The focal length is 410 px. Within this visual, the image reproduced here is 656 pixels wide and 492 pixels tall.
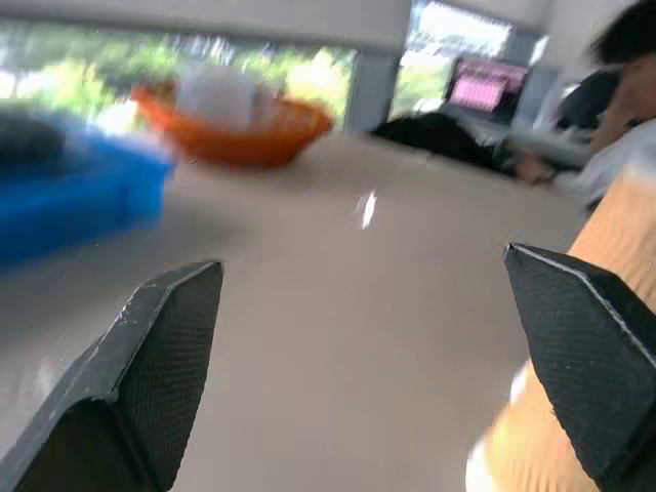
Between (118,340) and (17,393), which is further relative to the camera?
(17,393)

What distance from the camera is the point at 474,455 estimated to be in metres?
0.208

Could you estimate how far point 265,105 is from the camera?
583 millimetres

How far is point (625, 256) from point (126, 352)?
0.535 feet

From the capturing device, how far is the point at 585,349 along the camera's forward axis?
7.2 centimetres

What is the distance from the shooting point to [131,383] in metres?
0.060

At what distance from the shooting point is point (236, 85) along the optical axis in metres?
0.519

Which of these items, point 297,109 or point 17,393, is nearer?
point 17,393

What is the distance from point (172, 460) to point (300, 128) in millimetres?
490

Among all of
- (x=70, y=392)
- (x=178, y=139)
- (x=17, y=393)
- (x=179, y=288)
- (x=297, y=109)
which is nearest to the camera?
(x=70, y=392)

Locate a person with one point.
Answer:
(625, 40)

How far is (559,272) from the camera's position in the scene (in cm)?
8.0

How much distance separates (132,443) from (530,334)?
8.1cm

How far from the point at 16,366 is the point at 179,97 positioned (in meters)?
0.420

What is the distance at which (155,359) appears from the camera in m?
0.066

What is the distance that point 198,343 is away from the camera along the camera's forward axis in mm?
83

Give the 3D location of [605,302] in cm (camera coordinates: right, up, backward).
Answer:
(4.7, -0.9, -6.8)

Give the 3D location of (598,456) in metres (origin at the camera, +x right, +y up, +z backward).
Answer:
(0.045, -0.035, -0.068)
